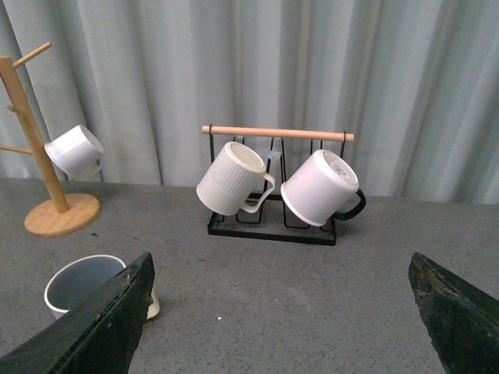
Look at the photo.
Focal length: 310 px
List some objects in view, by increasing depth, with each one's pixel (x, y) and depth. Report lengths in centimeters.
white mug: [79, 279]; 36.8 cm
white mug: [314, 193]; 45.7 cm
white mug: [236, 171]; 47.0 cm
white mug: [76, 151]; 53.1 cm
black mug rack: [274, 220]; 58.6 cm
wooden mug tree: [61, 214]; 59.5 cm

